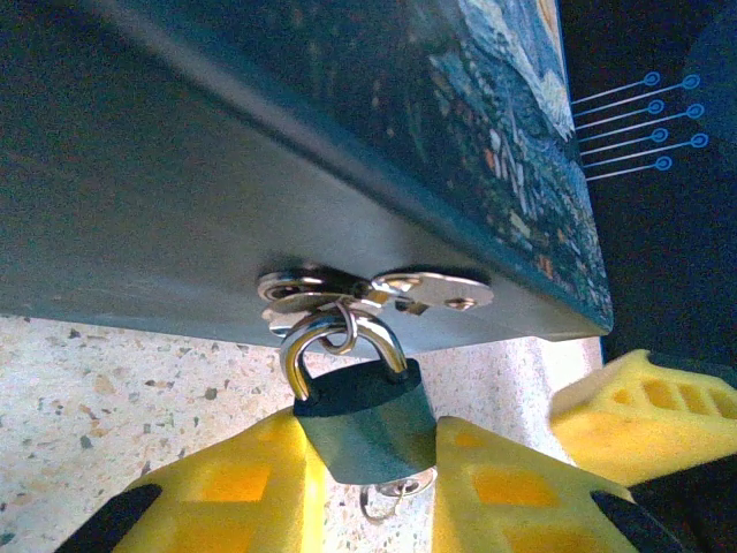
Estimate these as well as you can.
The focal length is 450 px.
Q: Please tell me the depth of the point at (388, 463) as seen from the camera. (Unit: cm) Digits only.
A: 8.5
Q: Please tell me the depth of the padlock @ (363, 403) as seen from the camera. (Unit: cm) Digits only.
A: 7.9
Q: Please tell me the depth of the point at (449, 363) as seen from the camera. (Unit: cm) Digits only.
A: 22.9
